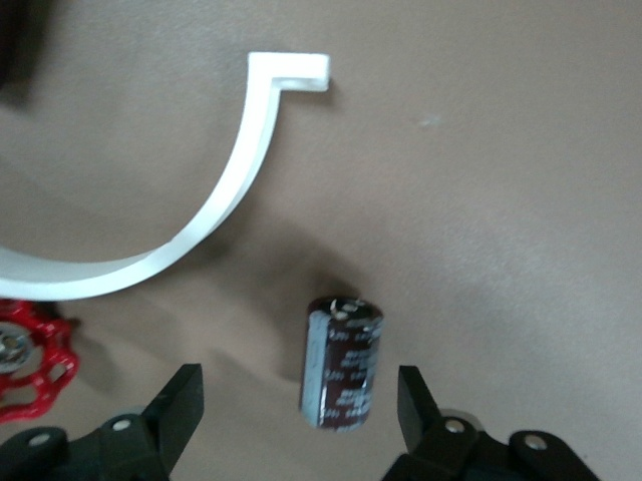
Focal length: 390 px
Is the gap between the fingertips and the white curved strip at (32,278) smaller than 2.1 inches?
No.

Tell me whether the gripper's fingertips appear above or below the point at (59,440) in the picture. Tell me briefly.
In the picture, the gripper's fingertips are above the point at (59,440).

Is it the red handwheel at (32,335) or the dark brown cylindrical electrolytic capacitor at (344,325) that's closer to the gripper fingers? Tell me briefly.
Nearer: the dark brown cylindrical electrolytic capacitor

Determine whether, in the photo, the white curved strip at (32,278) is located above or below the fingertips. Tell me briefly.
The white curved strip at (32,278) appears above the fingertips in the photo.

